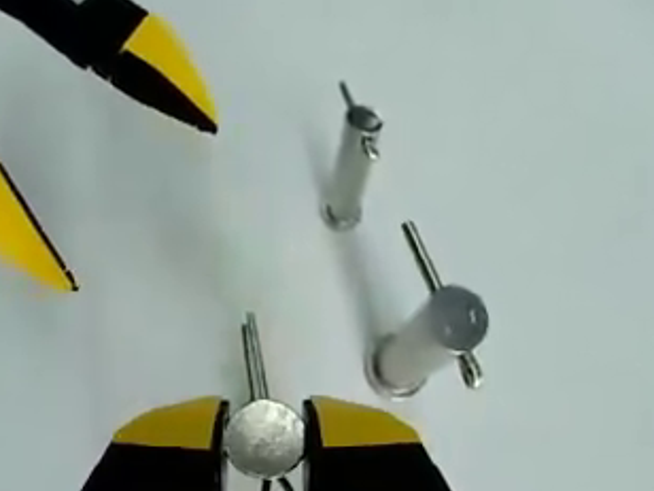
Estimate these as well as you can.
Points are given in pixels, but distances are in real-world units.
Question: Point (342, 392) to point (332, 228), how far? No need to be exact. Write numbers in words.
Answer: Seven centimetres

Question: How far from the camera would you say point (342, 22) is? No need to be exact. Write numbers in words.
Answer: Twenty-eight centimetres

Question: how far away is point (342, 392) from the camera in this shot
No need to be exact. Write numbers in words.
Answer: Seventeen centimetres

